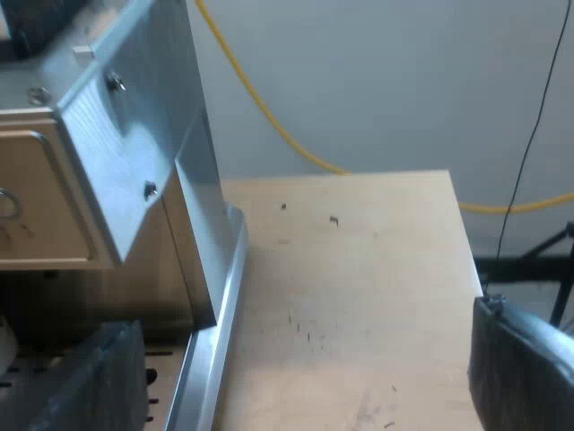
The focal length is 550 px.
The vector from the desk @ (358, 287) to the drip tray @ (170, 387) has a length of 23.9cm.
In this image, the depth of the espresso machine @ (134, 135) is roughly 35.0cm.
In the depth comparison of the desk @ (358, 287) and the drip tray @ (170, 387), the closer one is the drip tray.
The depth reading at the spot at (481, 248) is 141.3cm.
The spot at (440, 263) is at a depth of 62.6cm.
